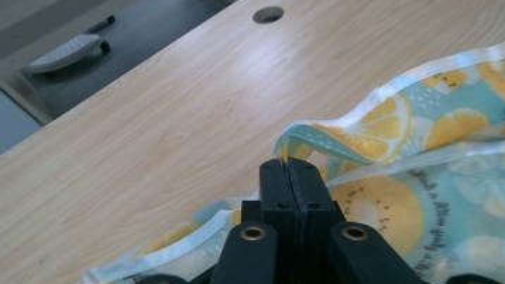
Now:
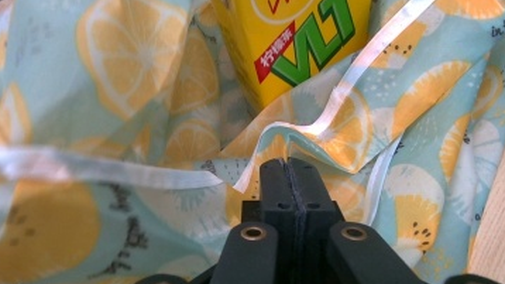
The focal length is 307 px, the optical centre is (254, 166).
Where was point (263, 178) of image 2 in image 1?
on the gripper
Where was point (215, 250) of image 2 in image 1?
out of view
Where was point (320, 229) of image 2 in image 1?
on the gripper
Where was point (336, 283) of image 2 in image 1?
on the gripper
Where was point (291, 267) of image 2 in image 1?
moved
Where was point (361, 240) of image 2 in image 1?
on the gripper
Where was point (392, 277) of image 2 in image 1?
on the gripper
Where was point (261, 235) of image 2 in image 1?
on the gripper
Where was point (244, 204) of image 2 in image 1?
on the gripper
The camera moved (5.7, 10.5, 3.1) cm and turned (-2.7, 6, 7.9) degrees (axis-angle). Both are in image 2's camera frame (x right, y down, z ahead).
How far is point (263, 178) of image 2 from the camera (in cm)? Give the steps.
In image 1: it moves with the camera, so can't triangulate
Depth by eye: about 9.5 cm
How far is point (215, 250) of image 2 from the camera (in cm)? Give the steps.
In image 1: out of view, so can't triangulate
Depth by eye: about 10.9 cm
